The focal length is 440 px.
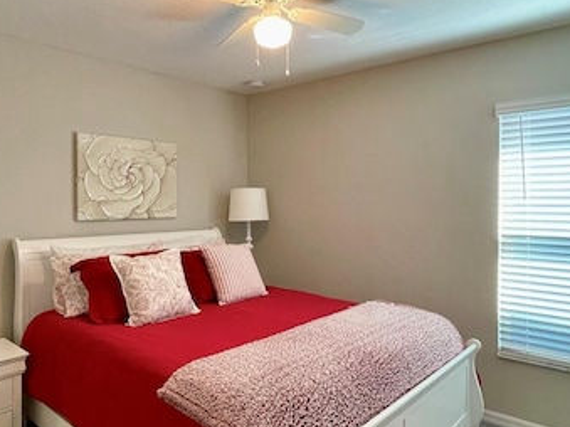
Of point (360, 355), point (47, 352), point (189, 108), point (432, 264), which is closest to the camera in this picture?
point (360, 355)

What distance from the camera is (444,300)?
3.11m

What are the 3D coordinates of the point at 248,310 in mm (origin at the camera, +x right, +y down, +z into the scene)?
(-232, 608, 2803)

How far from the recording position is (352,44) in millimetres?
2932

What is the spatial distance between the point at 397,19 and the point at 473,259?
162cm

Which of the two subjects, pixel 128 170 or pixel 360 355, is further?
pixel 128 170

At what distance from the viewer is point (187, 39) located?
9.23 feet

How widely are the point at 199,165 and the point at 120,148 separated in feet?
2.53

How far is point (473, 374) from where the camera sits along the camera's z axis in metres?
2.52

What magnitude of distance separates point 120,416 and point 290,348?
0.77 meters

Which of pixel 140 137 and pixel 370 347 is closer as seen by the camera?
pixel 370 347

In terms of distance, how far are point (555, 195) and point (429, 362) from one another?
4.43 ft

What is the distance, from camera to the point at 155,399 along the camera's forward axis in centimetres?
173

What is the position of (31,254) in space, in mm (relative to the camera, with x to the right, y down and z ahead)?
(-1605, 258, 2798)

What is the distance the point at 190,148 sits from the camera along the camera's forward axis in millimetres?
3832

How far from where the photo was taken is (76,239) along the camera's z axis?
9.95 ft

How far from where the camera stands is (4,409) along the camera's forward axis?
2.39 meters

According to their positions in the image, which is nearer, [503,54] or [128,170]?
[503,54]

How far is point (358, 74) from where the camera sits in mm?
3538

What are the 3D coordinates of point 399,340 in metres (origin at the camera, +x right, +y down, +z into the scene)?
(0.54, 0.60, 2.11)

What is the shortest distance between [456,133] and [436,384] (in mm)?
1679

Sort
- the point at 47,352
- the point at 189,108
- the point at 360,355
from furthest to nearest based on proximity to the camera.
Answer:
the point at 189,108
the point at 47,352
the point at 360,355

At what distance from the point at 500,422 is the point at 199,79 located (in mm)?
3411
